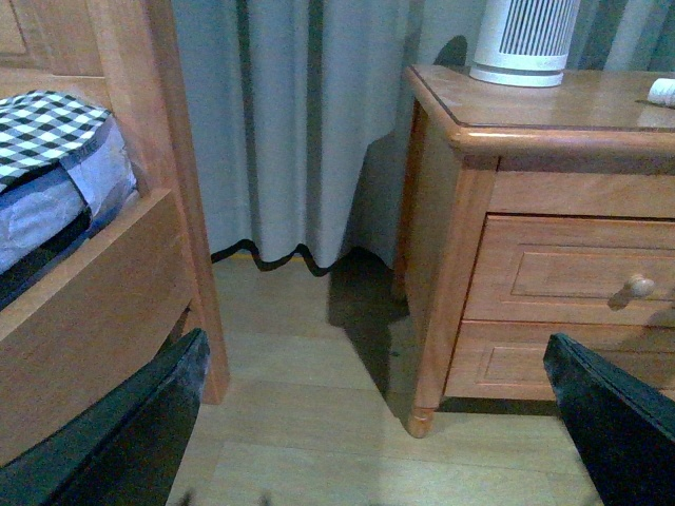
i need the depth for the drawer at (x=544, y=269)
Approx. 18.4 inches

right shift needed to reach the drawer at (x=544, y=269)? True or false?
True

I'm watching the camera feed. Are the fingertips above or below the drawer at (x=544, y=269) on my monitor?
Below

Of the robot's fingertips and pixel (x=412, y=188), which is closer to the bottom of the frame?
The robot's fingertips

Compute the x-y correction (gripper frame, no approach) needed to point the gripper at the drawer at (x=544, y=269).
8.8 inches to the right / 6.9 inches down

